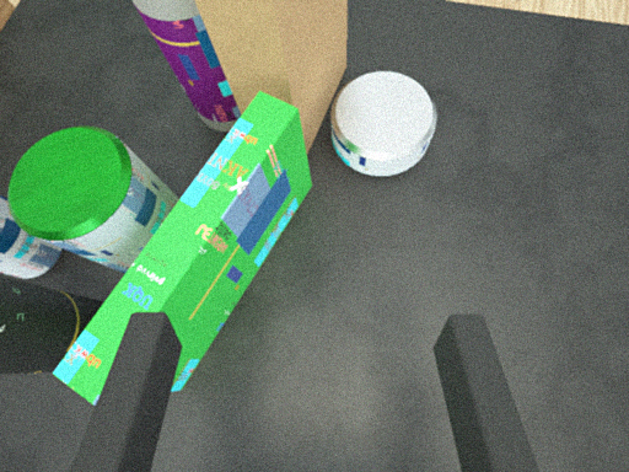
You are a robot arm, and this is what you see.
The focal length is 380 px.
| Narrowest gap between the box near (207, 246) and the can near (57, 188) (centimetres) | 3 |
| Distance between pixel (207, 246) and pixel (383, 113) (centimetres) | 18 |
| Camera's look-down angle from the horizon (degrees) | 71 |
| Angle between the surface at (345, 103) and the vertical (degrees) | 90 |
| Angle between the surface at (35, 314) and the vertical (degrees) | 0 |
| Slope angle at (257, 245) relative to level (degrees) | 90 |
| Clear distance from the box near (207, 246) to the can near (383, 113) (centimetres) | 3 |
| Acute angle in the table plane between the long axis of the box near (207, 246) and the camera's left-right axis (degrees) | 59 |
